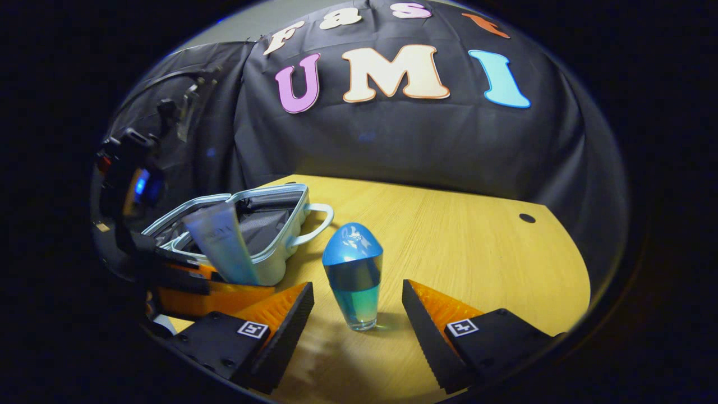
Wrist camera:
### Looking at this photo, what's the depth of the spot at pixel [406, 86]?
Around 45.7 centimetres.

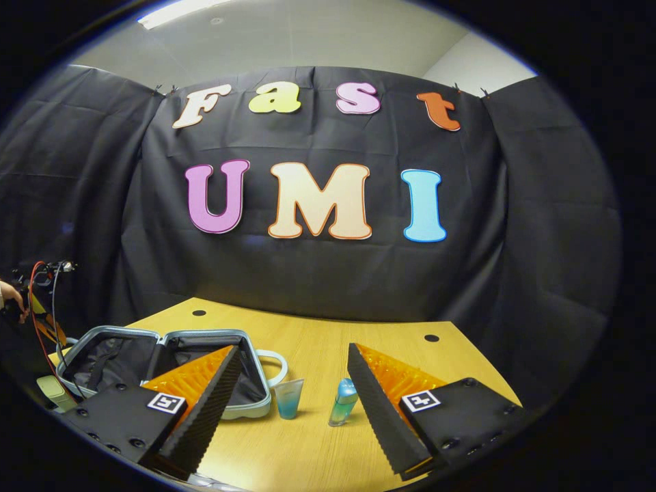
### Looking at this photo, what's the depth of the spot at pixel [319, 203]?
Around 76.7 centimetres.

